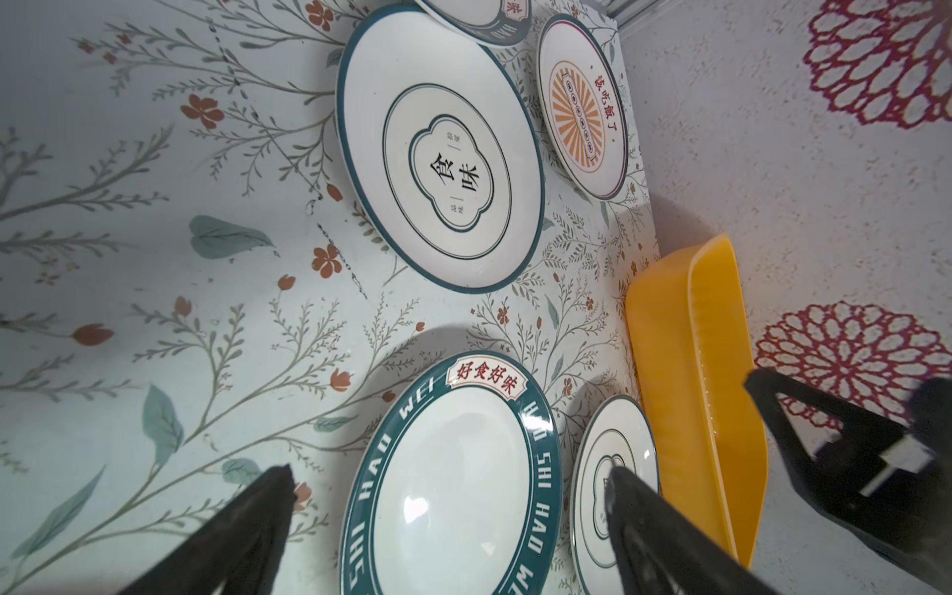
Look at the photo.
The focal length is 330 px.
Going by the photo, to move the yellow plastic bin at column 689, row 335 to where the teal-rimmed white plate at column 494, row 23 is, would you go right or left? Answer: left
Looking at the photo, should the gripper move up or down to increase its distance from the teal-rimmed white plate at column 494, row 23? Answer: down
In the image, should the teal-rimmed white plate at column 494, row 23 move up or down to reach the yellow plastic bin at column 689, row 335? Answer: down
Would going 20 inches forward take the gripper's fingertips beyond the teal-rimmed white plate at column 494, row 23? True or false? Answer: true
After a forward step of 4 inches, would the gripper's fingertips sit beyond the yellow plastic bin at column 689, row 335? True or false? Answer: false
